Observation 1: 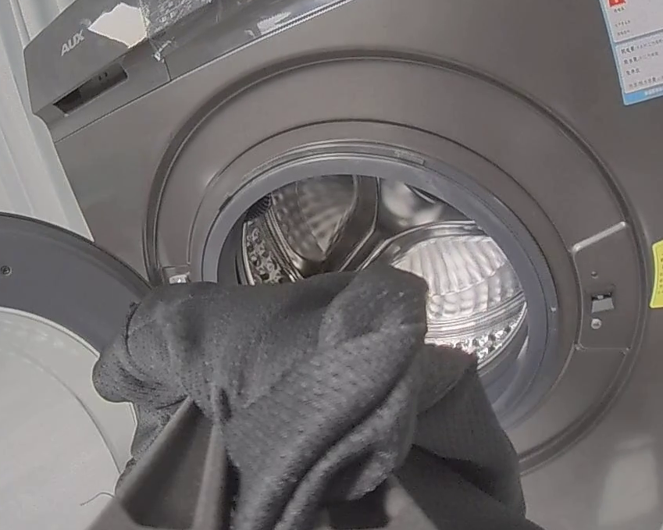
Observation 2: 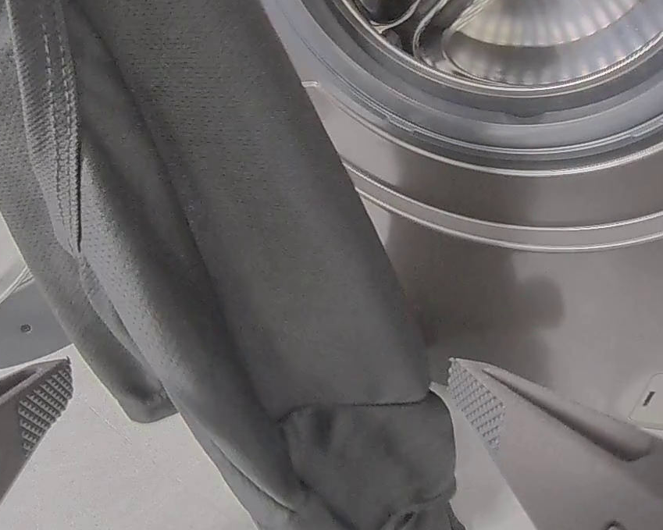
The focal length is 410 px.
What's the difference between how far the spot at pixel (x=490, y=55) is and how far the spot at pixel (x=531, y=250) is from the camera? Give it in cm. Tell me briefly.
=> 17.2 cm behind.
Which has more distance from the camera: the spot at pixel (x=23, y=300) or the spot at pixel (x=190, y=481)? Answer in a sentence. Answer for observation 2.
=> The farther one is the spot at pixel (x=190, y=481).
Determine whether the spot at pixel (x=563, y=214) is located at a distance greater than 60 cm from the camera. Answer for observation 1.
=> nope
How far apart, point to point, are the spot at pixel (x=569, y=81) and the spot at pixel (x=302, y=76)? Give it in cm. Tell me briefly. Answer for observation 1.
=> About 18.0 cm apart.
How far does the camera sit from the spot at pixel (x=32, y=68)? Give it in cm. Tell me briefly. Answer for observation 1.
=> Maybe 33.7 cm.
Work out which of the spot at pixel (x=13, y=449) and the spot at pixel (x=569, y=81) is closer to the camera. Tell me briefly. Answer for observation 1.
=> Looks like the spot at pixel (x=569, y=81).
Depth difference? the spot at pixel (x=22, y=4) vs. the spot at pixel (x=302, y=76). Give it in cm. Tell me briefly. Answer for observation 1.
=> 53.9 cm more distance.
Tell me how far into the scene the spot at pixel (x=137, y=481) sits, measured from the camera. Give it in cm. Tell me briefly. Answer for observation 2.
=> Looks like 45.7 cm.
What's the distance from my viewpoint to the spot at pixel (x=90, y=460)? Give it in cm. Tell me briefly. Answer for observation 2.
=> Somewhere near 48.2 cm.
